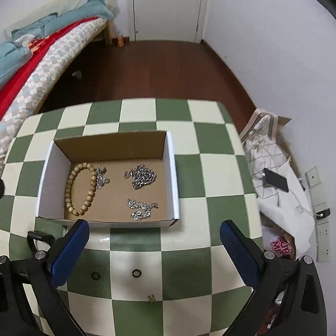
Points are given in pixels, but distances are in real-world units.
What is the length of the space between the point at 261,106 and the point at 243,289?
107.4cm

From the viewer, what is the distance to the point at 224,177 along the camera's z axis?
0.888 ft

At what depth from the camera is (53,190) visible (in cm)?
19.1

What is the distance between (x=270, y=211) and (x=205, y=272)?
43.0 cm

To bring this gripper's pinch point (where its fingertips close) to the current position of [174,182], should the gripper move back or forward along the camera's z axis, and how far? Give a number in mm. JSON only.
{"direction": "forward", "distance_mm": 54}

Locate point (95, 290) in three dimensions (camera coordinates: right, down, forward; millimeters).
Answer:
(-104, 182, 166)

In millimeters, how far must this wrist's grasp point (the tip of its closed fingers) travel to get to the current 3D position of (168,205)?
96

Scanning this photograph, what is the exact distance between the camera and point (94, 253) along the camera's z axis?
7.62 inches

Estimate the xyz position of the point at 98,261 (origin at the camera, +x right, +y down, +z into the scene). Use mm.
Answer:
(-100, 138, 189)

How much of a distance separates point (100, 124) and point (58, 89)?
1219mm

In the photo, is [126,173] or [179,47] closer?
[126,173]

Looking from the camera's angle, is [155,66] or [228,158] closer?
[228,158]

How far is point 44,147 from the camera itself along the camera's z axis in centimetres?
26.6

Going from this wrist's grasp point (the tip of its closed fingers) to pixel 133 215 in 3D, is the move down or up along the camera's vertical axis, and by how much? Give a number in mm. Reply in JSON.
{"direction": "down", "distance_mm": 28}

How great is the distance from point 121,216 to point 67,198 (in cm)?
9.8

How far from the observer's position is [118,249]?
0.663 feet

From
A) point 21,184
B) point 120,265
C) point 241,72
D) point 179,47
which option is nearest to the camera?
point 120,265

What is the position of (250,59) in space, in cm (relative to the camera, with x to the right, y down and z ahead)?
(63.2, -81.1, 85.7)

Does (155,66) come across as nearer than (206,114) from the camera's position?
No

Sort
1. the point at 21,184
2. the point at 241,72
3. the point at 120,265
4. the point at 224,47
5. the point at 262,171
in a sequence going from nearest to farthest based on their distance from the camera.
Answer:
the point at 120,265 → the point at 21,184 → the point at 262,171 → the point at 241,72 → the point at 224,47

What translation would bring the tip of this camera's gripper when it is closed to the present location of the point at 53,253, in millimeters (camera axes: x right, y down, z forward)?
(-49, 1, -69)

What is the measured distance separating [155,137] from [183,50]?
180.5 centimetres

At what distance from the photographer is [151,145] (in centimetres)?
23.9

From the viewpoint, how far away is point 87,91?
998 millimetres

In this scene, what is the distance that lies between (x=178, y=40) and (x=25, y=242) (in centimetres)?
237.4

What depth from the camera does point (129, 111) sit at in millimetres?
322

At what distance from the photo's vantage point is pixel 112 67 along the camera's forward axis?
1174 millimetres
